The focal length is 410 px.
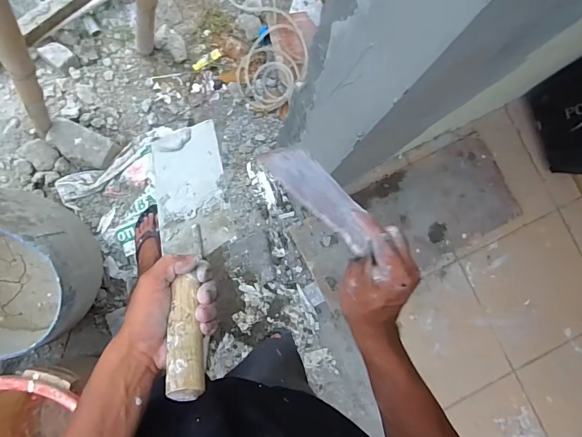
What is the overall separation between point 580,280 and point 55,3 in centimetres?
175.3

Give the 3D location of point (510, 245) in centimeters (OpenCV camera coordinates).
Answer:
(73.6, 9.3, 142.3)

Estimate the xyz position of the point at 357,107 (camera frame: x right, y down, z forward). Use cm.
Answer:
(10.3, -17.4, 66.5)

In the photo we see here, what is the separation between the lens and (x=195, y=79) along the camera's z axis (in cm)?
152.8

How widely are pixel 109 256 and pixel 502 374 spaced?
1.367m

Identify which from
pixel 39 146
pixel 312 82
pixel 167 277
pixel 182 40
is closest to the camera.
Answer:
pixel 167 277

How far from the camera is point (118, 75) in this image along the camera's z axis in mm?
1506

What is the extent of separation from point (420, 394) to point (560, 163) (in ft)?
4.302

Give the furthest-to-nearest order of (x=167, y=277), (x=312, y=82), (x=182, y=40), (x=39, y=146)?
(x=182, y=40)
(x=39, y=146)
(x=312, y=82)
(x=167, y=277)

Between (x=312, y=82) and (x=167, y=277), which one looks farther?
(x=312, y=82)

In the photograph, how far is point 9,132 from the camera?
1368 mm

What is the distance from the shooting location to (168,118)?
1.515 m

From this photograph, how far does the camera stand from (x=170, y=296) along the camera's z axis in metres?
0.401

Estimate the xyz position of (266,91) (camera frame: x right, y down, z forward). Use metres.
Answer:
(-0.096, -0.468, 1.557)

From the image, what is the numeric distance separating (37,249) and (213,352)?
71.1 cm

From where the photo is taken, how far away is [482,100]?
4.463 ft

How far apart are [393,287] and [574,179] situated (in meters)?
1.359

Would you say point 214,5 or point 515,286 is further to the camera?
point 214,5

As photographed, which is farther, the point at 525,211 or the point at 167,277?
the point at 525,211

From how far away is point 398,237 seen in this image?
0.420m

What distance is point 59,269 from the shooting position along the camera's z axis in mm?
880

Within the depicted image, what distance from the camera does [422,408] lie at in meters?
0.423

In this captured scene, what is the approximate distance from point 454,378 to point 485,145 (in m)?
0.765
